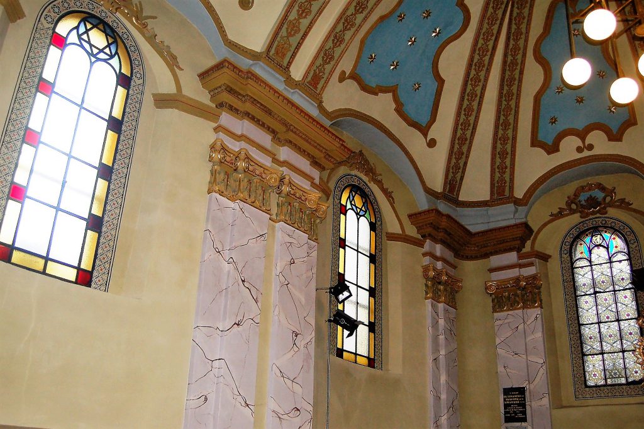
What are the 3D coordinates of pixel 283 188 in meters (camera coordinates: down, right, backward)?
(-0.33, -0.48, -8.34)

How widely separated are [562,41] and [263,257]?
6734 millimetres

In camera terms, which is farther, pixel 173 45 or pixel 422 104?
pixel 422 104

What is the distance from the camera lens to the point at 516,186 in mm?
12273

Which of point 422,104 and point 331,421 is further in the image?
point 422,104

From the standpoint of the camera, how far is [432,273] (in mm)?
11109

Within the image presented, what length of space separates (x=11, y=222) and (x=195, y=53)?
322 centimetres

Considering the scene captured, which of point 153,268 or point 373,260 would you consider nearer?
point 153,268

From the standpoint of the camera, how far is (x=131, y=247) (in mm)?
7094

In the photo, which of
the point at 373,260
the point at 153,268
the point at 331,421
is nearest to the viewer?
the point at 153,268

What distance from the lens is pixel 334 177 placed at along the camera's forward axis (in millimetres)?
10078

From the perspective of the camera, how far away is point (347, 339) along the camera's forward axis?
9.47 metres

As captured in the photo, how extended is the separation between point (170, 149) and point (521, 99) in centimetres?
697

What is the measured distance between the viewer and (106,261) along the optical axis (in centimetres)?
685

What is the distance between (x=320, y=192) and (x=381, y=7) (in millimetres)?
2856

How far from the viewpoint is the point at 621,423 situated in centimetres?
1009

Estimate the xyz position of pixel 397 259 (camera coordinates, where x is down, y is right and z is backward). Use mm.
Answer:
(738, 1252, -10906)

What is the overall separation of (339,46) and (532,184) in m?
4.98

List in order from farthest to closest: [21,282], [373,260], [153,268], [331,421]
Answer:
[373,260] → [331,421] → [153,268] → [21,282]

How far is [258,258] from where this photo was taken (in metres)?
7.66

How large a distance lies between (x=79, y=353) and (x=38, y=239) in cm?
117

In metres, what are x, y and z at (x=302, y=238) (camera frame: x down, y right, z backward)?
(0.31, -0.25, -8.44)

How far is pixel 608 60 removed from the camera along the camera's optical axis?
10914 mm
